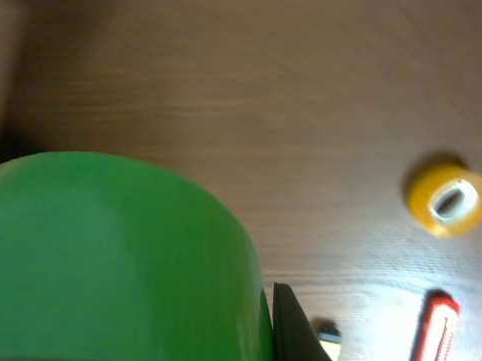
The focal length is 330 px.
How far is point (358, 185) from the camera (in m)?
0.28
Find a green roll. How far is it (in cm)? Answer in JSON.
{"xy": [101, 270], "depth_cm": 5.9}
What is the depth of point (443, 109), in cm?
26.0
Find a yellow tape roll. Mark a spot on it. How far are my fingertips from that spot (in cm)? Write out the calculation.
Where the fingertips would meet: pixel (257, 299), depth: about 9.5 cm
Yellow tape roll: pixel (449, 191), depth: about 26.0 cm
Forward = object depth - fingertip depth = 26.0 - 9.5 = 16.5 cm
Right of the fingertips: about 15.4 cm
Down from the fingertips: about -2.6 cm
Total distance = sqrt(forward^2 + right^2 + down^2) = sqrt(16.5^2 + 15.4^2 + (-2.6)^2) = 22.7 cm
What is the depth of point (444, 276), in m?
0.29
